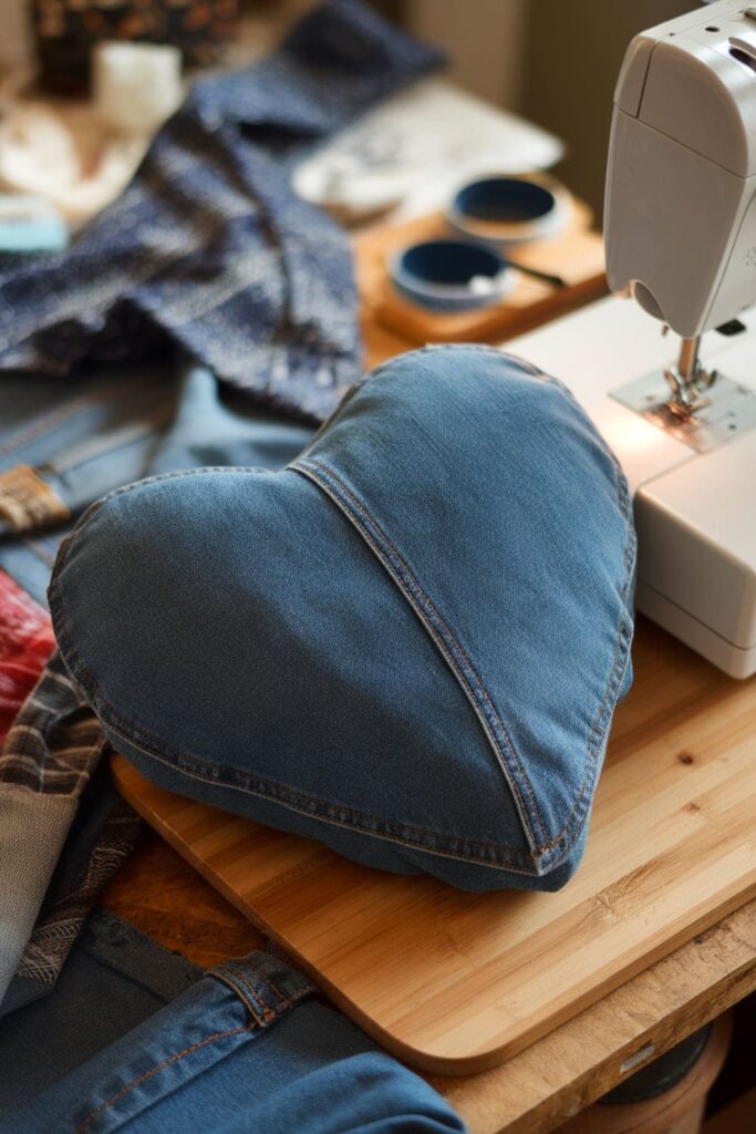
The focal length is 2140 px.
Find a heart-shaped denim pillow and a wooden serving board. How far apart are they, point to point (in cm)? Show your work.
Heart-shaped denim pillow: pixel (376, 622), depth ~ 92.3 cm
Wooden serving board: pixel (492, 319), depth ~ 129.8 cm
Difference in the image plane ~ 18.8 cm
Depth difference = 129.8 - 92.3 = 37.5 cm
Straight-line distance = sqrt(difference in the image plane**2 + depth difference**2) = sqrt(18.8**2 + 37.5**2) = 41.9 cm
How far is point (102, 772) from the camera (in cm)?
102.2
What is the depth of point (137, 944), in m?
0.961
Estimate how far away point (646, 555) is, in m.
1.042
